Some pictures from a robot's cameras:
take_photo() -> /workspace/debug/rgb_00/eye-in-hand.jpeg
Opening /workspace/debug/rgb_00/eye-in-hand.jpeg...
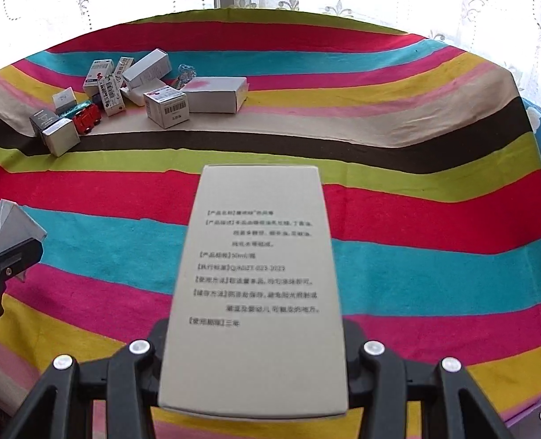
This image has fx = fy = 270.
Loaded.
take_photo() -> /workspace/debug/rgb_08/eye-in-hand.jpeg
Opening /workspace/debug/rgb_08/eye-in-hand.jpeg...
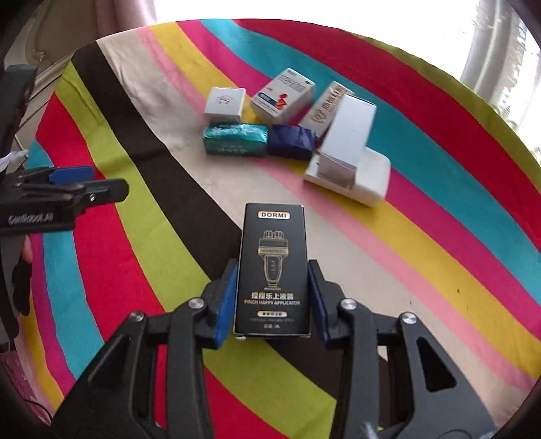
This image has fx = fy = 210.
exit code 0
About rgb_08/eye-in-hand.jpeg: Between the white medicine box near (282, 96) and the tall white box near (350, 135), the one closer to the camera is the tall white box.
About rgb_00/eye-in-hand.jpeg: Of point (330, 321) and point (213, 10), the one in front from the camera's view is point (330, 321).
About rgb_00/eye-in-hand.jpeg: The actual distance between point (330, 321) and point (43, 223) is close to 12 inches.
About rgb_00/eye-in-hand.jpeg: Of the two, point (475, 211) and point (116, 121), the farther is point (116, 121).
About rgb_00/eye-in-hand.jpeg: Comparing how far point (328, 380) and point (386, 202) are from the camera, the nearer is point (328, 380).
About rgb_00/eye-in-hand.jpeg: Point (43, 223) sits 8 inches from the camera.
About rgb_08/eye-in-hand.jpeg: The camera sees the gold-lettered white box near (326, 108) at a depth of 8 inches.
